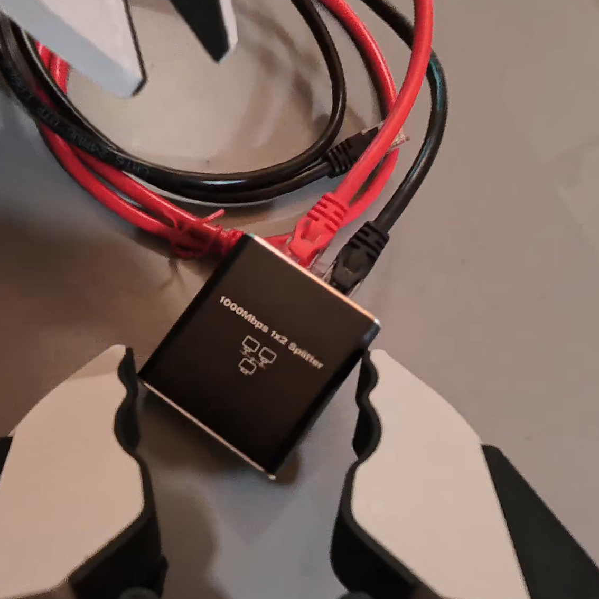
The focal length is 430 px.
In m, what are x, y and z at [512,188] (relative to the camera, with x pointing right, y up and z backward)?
(0.104, 0.052, -0.241)

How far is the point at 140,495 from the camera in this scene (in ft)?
0.23

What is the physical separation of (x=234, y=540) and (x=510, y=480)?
0.09 m

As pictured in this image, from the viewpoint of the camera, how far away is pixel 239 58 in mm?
210

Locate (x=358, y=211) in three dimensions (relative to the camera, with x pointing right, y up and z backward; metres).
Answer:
(0.022, 0.034, -0.189)

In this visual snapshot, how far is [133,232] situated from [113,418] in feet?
0.30

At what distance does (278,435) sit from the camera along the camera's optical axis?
0.395 feet

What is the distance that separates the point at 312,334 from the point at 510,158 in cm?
17.5

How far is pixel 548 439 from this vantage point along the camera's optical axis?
7.54 inches

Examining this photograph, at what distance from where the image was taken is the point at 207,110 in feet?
0.63

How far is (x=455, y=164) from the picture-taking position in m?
0.23

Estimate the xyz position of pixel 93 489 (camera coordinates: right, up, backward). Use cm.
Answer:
(-3.8, -3.4, -6.9)

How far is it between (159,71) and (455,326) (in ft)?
0.55

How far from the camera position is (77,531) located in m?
0.06

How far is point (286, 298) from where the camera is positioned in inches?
5.19

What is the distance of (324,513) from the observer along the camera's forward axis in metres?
0.14

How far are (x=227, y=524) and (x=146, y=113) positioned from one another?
0.16 m
